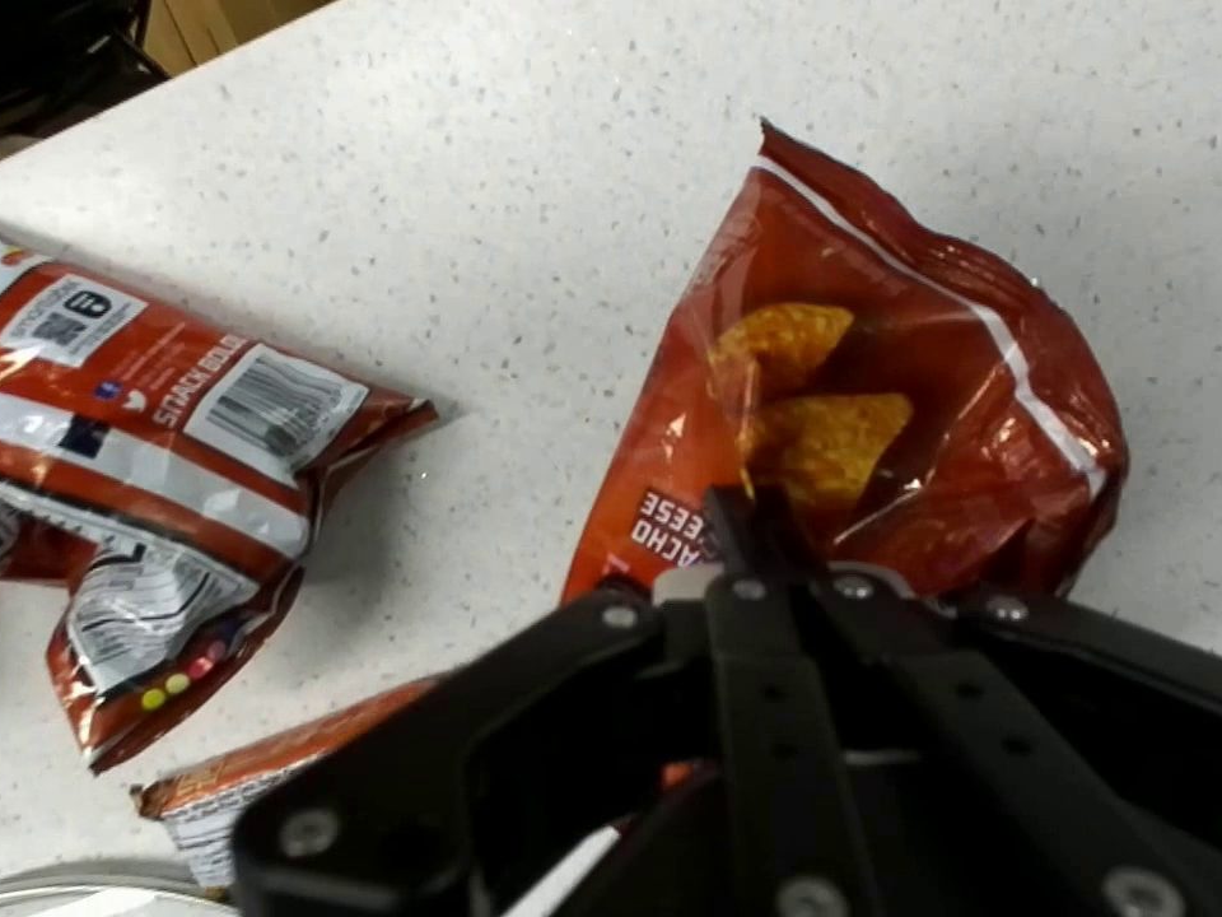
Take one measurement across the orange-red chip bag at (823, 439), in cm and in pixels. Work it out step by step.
Actual size ≈ 8.1 cm
Edge pixels: (656, 355), (1077, 567)
Size in pixels = √((1077 - 656)² + (567 - 355)²) = 471 px
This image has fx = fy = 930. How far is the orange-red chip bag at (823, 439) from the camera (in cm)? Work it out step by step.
Depth = focal length · actual size / size in pixels = 930 · 8.1 / 471 = 16.0 cm
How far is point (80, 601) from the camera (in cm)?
25.0
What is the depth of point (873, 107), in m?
0.260
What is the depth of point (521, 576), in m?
0.296
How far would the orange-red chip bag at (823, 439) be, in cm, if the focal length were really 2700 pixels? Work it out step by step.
Depth = focal length · actual size / size in pixels = 2700 · 8.1 / 471 = 46.4 cm
